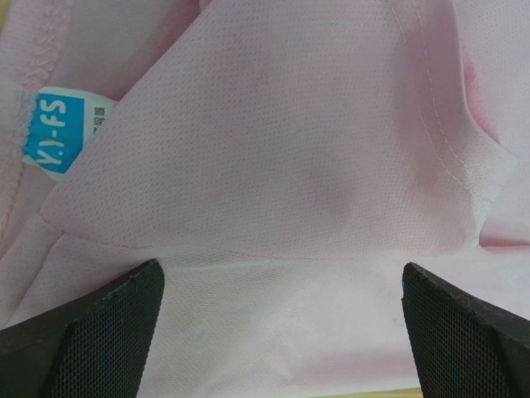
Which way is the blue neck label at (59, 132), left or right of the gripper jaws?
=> left
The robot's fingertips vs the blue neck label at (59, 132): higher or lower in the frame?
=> lower
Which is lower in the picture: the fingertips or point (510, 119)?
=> the fingertips
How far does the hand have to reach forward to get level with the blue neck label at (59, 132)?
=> 10 millimetres
